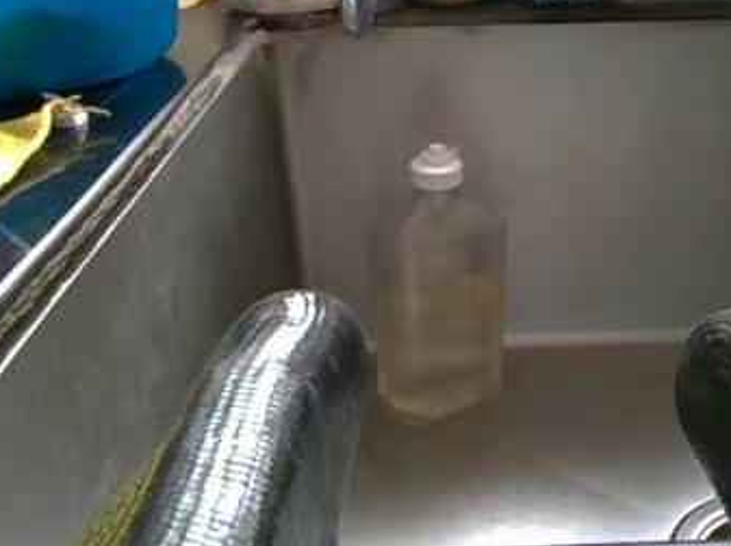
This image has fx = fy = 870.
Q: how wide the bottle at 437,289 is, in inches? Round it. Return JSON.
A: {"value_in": 3}
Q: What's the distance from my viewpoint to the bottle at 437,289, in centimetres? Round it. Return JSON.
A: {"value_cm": 51}
